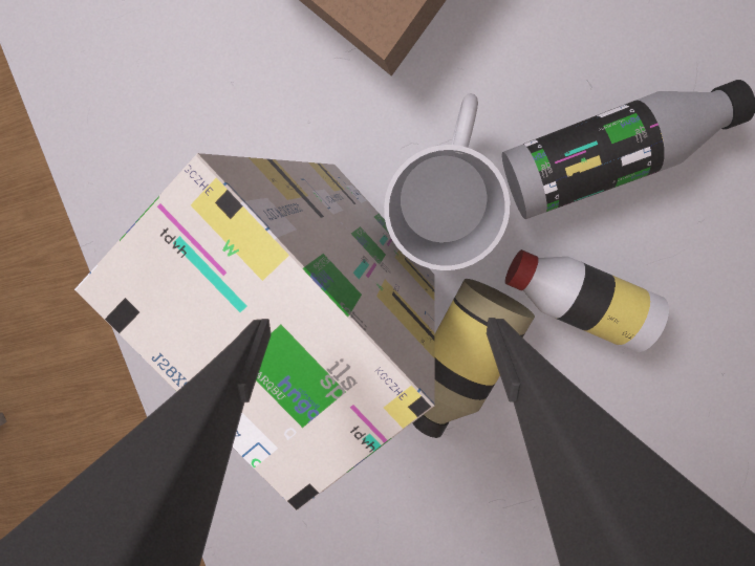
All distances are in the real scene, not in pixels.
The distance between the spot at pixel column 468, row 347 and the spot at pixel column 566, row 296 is 8.2 centimetres.
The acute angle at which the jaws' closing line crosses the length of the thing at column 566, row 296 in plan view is 23°.
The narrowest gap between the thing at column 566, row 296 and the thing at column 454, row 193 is 3.4 centimetres.
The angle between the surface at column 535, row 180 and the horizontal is 1°.
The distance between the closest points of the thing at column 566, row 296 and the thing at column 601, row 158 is 2.4 centimetres.
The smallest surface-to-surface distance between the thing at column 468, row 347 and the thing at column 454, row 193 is 2.6 centimetres.
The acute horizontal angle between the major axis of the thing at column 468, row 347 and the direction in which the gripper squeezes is 65°.
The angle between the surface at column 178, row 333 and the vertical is 90°.
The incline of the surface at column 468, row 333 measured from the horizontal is 26°.
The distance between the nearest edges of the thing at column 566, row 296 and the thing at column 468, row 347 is 0.5 centimetres.
